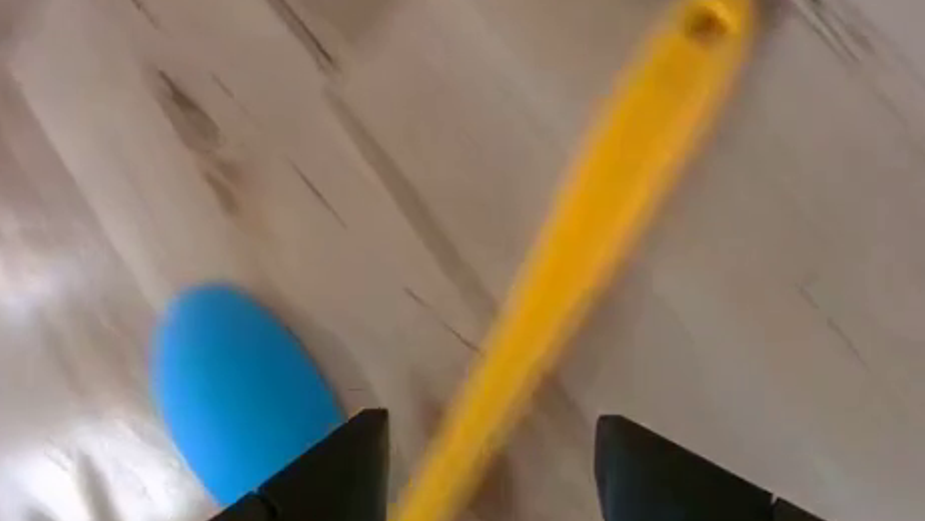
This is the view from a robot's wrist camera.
When the blue spatula at (239, 383) and the yellow spatula at (577, 275) are slid together sideways, which edge of the yellow spatula at (577, 275) makes contact, right or left? Answer: left
If the camera photo were rotated 180 degrees, which side of the yellow spatula at (577, 275) would the blue spatula at (239, 383) appear on: right or left? Answer: right
